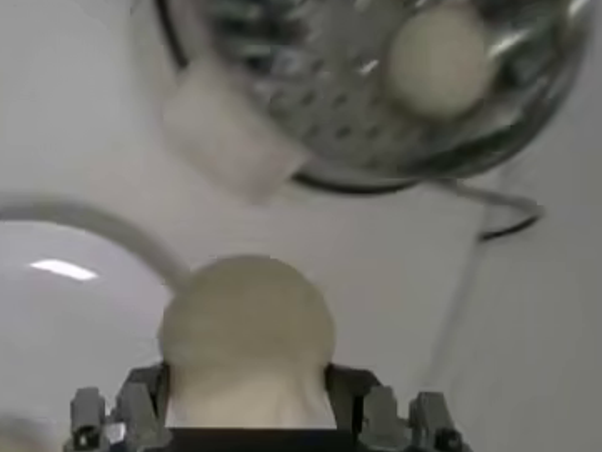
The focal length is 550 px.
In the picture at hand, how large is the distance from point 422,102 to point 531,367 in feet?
1.268

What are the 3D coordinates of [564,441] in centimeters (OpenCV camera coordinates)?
(30.0, 24.8, 66.5)

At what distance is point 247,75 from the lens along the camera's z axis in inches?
14.38

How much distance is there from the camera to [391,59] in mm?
409

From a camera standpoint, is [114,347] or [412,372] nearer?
[114,347]

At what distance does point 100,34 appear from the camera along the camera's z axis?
0.460 metres

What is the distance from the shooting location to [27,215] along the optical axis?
1.399 ft

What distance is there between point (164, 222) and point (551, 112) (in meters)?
0.308

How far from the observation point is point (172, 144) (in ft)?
1.587

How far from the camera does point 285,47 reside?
37.9cm

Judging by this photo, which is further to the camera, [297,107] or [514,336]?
[514,336]

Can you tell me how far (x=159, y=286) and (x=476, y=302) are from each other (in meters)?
0.354

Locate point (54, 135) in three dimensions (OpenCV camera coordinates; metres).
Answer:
(-0.208, -0.076, 0.439)

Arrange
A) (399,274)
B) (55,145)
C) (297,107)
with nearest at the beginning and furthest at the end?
(297,107)
(55,145)
(399,274)

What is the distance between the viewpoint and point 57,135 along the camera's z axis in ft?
1.444

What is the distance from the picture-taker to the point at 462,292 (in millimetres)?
617

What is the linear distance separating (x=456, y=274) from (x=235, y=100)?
1.280 ft

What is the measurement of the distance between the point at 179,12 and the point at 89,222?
207 mm

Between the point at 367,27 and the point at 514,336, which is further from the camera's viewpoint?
the point at 514,336

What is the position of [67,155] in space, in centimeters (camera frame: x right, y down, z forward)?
(-19.8, -6.0, 44.3)

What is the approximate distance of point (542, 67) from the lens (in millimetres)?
414

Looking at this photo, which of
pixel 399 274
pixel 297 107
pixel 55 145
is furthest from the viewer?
pixel 399 274

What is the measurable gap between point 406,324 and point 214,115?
36.3cm
